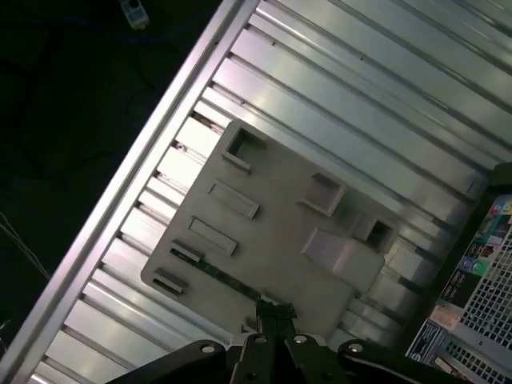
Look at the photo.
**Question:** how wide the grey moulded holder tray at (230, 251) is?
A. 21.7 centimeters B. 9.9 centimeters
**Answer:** A

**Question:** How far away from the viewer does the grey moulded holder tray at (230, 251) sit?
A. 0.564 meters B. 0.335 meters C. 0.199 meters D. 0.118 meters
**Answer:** B

